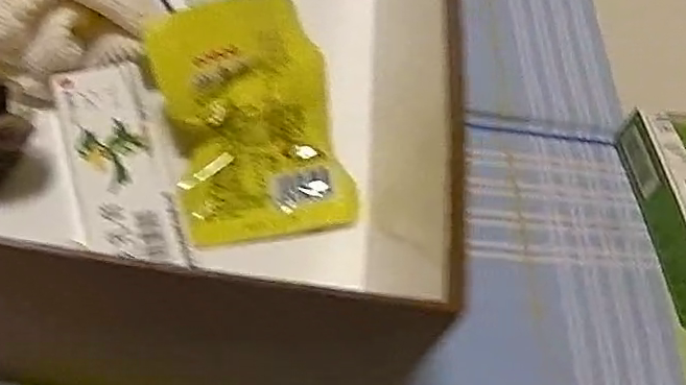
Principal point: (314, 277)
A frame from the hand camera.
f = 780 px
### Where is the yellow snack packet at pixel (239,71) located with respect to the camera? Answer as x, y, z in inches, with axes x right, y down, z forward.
-0.8, -2.7, 12.7

